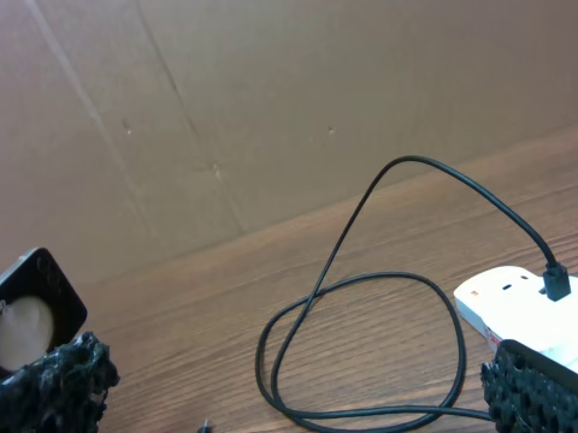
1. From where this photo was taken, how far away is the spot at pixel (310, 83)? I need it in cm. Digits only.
57.0
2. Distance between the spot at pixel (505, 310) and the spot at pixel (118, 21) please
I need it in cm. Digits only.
59.2
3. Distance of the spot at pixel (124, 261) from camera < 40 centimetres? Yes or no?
no
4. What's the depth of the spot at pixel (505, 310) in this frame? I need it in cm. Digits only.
26.5
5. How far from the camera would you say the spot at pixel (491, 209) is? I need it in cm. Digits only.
45.5
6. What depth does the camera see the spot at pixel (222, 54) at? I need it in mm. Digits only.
562
